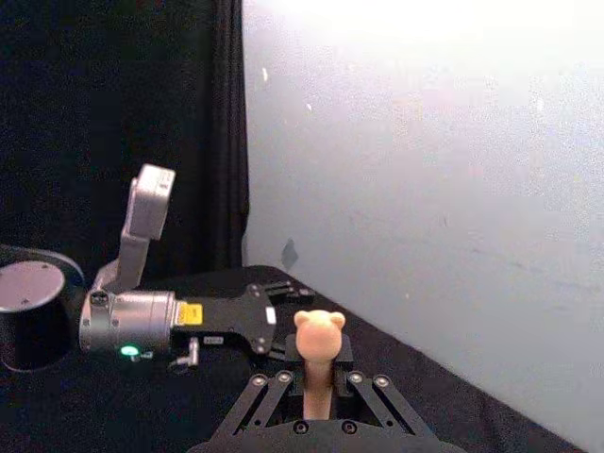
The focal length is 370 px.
> Is it the case that the animal-shaped knob at column 319, row 330 is closer to the camera than the point at column 522, row 287? (yes/no)
Yes
> How far off is the point at column 522, row 287 from the animal-shaped knob at column 319, row 330? Don't use digits.
Forty centimetres
> Need to know the nearer one: the point at column 541, row 136 or the point at column 90, row 112.
The point at column 541, row 136
> How far apart, point to point, are the point at column 97, row 170 and the point at column 428, row 25? Don't use digits.
Seventy-seven centimetres
> For this image, determine the depth of the point at column 428, row 25. Don't use digits.
Fifty-one centimetres
> Tell me how far it is between the point at column 531, row 318 and the point at column 128, row 136. Don't use digits.
Eighty-nine centimetres
> In this photo, does the point at column 531, row 318 lie less than 60 centimetres from the point the shot was taken from? (yes/no)
Yes
> At what distance from the camera does the point at column 97, row 170 appear? Don't use digits.
Eighty-eight centimetres
